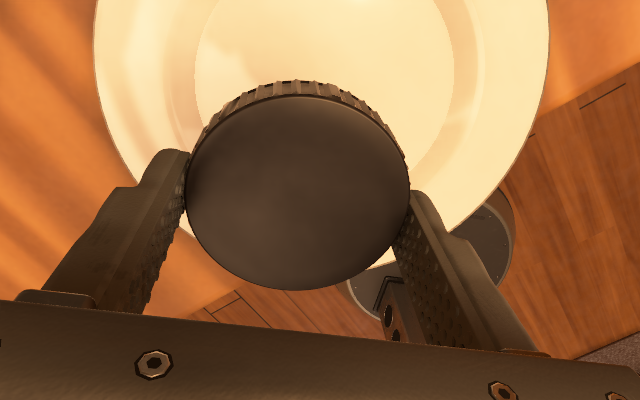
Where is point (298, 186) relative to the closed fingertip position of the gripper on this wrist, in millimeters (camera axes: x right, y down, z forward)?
(2, -2, -20)

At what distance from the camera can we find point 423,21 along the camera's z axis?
0.24 meters

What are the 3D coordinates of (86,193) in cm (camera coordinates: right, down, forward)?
(-15.7, -0.4, 28.7)

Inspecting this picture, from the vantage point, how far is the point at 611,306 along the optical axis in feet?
5.59

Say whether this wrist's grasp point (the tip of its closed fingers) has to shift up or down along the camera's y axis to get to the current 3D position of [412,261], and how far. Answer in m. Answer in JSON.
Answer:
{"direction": "down", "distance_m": 0.021}

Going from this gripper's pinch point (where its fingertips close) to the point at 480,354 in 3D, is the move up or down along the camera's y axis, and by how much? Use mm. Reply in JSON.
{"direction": "down", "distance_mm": 27}

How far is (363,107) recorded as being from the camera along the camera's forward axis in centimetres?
13.0

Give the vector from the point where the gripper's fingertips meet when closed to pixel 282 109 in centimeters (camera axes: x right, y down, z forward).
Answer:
(-0.2, -2.4, -3.2)

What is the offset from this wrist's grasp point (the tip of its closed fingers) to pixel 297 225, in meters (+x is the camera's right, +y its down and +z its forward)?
(0.001, 0.010, -0.013)

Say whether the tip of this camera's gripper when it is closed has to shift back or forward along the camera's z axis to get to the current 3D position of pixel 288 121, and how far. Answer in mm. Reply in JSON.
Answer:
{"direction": "back", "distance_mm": 30}

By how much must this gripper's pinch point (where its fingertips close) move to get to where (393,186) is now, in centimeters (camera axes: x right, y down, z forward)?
(3.2, -0.2, -1.7)

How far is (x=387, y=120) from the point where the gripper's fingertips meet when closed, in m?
0.14

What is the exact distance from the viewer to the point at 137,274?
92 mm

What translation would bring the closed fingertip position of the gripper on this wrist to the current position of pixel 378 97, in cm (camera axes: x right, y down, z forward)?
(4.5, -6.2, 11.2)

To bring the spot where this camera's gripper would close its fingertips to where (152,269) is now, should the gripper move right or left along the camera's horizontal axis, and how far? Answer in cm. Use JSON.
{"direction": "left", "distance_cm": 3.2}

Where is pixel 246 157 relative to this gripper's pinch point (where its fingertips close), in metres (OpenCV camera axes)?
(-0.013, -0.011, -0.026)

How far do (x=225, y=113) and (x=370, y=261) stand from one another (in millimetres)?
70

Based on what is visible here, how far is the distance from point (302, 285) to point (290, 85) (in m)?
0.07

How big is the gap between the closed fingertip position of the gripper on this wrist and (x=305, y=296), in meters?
1.46

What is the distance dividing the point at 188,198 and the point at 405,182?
0.223 feet
